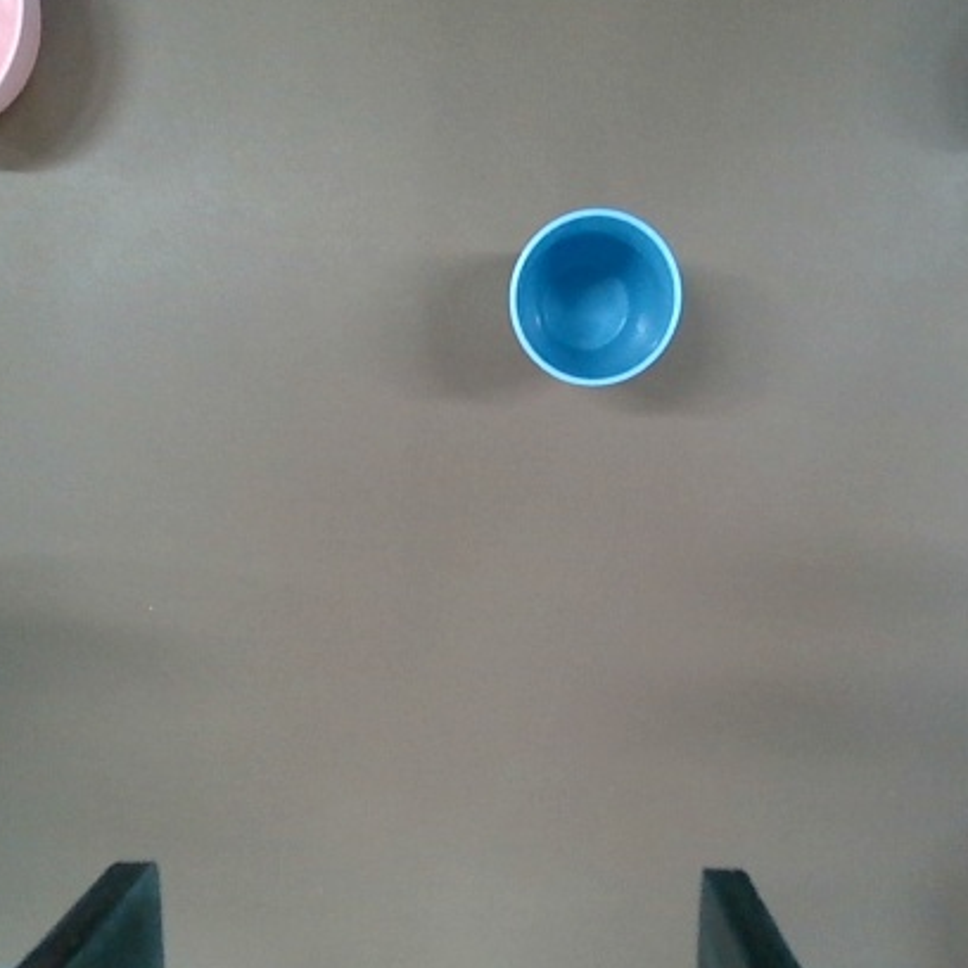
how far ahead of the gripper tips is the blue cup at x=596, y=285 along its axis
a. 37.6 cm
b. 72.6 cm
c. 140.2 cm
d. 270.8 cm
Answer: a.
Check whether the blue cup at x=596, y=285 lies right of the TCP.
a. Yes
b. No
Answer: a.
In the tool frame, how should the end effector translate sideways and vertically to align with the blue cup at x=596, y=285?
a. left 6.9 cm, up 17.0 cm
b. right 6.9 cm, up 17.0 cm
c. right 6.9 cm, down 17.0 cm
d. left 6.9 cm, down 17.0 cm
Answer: b.
